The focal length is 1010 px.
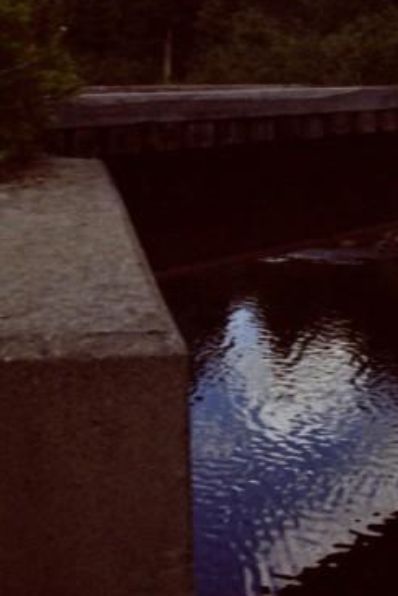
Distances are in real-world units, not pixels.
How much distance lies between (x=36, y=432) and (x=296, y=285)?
21.3 meters

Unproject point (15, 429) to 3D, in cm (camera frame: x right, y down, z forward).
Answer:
(-51, 36, 301)

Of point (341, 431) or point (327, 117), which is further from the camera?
point (341, 431)

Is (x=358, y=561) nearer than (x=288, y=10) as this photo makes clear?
Yes

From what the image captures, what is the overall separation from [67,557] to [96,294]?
0.95 meters

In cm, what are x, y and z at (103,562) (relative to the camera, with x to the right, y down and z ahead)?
(-27, 75, 311)

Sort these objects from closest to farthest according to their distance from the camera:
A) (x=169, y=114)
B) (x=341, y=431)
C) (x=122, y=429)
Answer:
1. (x=122, y=429)
2. (x=169, y=114)
3. (x=341, y=431)

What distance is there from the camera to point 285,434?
15.0m

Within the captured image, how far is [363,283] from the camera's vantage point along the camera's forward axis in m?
24.4

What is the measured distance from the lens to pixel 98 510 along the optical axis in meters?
3.07

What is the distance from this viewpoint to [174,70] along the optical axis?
6813cm

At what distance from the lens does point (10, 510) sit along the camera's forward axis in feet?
10.1

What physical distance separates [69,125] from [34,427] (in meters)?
5.24

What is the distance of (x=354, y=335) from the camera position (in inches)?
793

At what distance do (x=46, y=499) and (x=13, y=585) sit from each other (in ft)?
0.91

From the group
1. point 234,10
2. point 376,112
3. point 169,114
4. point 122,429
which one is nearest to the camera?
point 122,429

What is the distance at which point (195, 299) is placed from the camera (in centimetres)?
2359

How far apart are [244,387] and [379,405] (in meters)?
2.28

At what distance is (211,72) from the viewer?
45.9m

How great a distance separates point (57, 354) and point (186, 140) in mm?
6202

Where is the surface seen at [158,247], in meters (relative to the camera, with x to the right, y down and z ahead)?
(-0.38, -0.48, 9.60)

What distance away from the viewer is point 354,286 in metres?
24.1

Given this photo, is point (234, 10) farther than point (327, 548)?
Yes
